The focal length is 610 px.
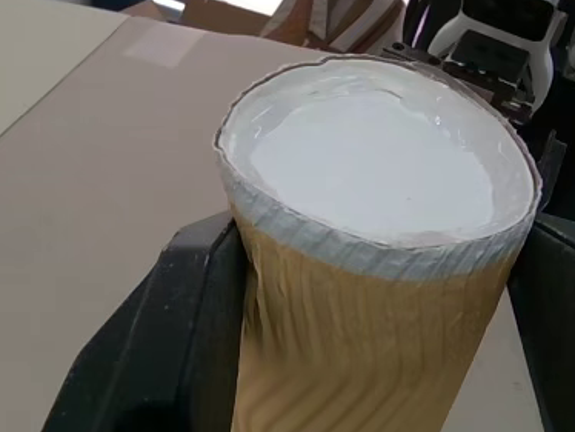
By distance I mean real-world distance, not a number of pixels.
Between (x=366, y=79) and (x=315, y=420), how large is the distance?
0.060 metres

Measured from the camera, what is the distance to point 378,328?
81 millimetres

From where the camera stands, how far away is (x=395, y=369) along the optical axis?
0.087 meters

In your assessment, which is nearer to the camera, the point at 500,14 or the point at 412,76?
the point at 412,76

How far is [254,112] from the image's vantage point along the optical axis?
9.8cm

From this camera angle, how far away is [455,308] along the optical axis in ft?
0.272

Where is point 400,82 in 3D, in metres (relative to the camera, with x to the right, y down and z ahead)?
(0.021, -0.025, 0.110)

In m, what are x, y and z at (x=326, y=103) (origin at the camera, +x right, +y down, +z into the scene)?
(0.007, -0.019, 0.103)

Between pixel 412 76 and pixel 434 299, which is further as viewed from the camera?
pixel 412 76

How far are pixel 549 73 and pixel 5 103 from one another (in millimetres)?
410

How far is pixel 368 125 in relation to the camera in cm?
10.0

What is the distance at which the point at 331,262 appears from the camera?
7.7 cm

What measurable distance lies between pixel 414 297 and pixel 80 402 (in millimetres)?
41

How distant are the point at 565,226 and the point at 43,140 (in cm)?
44.1

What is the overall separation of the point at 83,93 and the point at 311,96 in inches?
18.38

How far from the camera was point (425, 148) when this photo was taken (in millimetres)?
97

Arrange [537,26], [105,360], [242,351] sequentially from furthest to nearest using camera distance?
[537,26] > [242,351] > [105,360]

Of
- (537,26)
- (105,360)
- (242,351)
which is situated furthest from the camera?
(537,26)

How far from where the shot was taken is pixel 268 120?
0.097m

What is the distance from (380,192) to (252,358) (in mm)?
32

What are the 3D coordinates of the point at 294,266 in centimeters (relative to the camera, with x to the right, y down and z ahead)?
(0.1, 0.7, 8.0)

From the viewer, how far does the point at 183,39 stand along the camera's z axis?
0.654 meters
